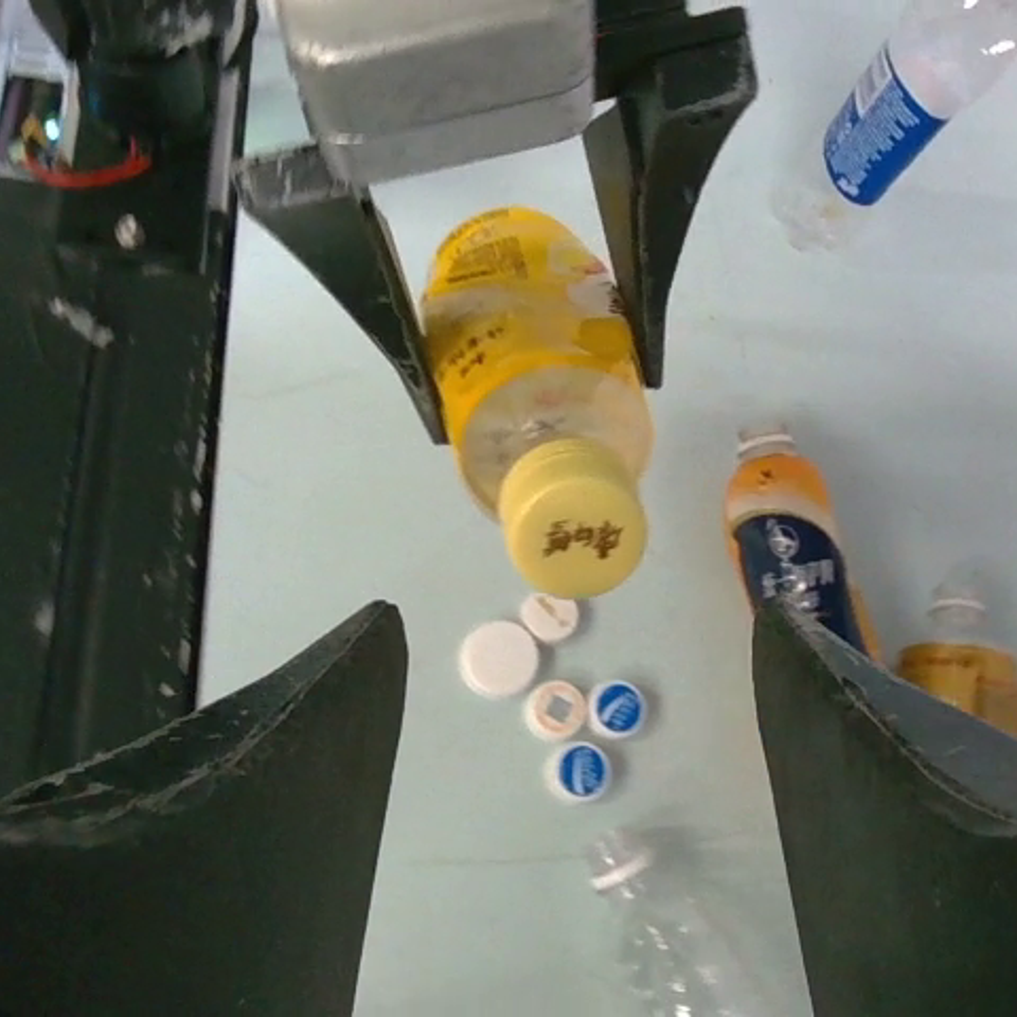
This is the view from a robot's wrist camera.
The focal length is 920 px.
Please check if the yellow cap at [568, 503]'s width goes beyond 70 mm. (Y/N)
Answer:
N.
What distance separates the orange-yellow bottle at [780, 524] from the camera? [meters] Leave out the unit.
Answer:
0.480
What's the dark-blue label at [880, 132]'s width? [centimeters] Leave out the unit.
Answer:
6.8
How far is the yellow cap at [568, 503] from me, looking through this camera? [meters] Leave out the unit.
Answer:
0.186
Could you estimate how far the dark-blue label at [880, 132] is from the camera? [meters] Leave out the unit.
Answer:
0.525
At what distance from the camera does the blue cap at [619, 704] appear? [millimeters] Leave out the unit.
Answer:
468
